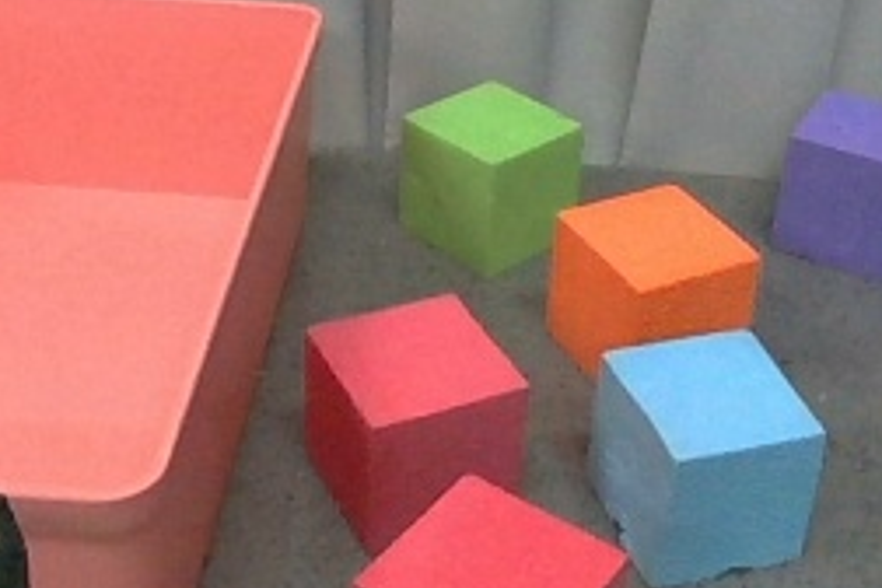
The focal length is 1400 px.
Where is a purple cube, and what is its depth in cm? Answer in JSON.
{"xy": [866, 155], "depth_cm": 63.0}
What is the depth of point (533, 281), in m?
0.639
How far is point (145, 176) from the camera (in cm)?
67.6
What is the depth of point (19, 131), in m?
0.665
